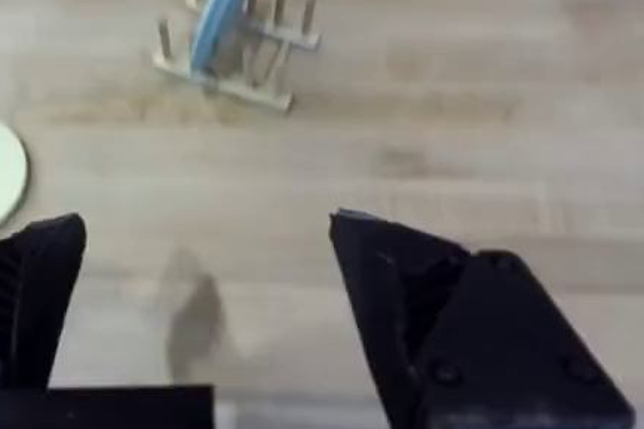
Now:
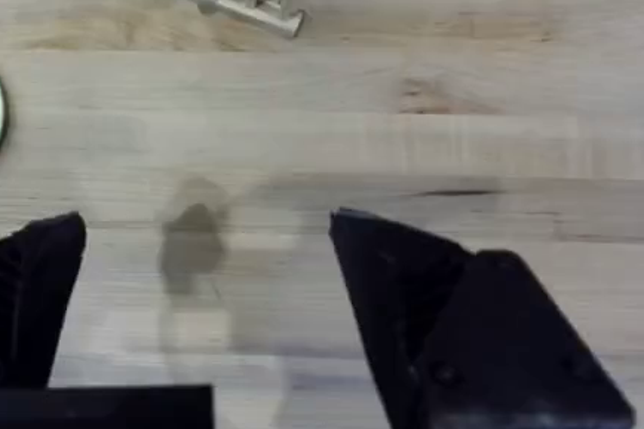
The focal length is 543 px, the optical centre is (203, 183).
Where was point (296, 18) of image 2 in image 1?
[287, 97]
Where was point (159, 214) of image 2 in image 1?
[165, 268]
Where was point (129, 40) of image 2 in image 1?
[142, 117]
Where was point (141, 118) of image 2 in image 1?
[151, 181]
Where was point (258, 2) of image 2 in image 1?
[255, 84]
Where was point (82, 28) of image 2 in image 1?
[102, 107]
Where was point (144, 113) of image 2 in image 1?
[154, 177]
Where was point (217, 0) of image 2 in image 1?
[219, 83]
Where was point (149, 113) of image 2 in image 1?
[158, 177]
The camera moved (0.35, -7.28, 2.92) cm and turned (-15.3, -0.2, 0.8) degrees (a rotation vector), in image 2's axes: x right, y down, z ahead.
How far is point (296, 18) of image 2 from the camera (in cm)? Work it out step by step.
Same point in image 1: (287, 97)
Lens distortion: small
With the camera's turn undone = (287, 97) rotated by (15.3, 0.2, -0.8) degrees = (294, -64)
Parallax in y = -64 − 18 = -82 px
Pixels from centre = -64 − 183 = -247 px
Depth = (focal length × move down − pixels from centre × move ahead) / parallax = (543 × (-7.28) − (-247) × 2.92) / (-82) = (-3953.04 − (-721.24)) / (-82) = -3231.8 / (-82) = 39.4 cm
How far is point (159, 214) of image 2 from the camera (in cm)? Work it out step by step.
Same point in image 1: (165, 268)
Lens distortion: small
With the camera's turn undone = (165, 268) rotated by (15.3, 0.2, -0.8) degrees = (167, 123)
Parallax in y = 123 − 214 = -91 px
Pixels from centre = 123 − 183 = -60 px
Depth = (focal length × move down − pixels from centre × move ahead) / parallax = (543 × (-7.28) − (-60) × 2.92) / (-91) = (-3953.04 − (-175.2)) / (-91) = -3777.84 / (-91) = 41.5 cm
